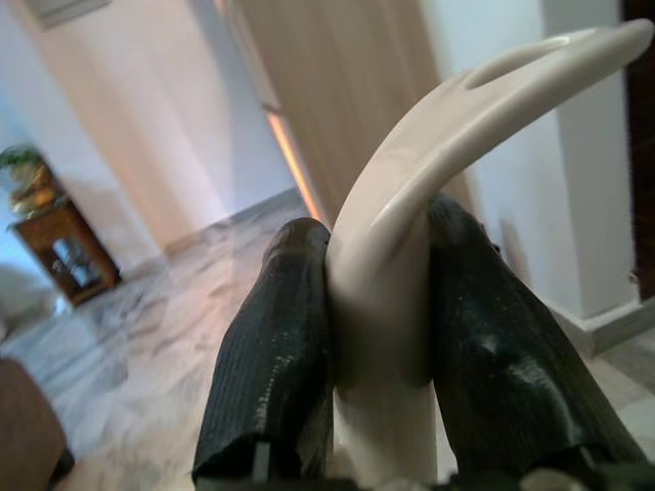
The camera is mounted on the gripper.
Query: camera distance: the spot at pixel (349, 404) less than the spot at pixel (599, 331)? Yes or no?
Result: yes
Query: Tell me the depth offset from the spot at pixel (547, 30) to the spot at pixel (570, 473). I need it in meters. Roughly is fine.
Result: -0.64 m
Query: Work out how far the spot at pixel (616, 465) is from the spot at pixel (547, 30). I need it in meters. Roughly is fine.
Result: 0.83 m
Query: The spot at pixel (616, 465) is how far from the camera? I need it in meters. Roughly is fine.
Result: 0.08 m
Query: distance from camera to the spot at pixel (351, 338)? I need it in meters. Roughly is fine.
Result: 0.07 m
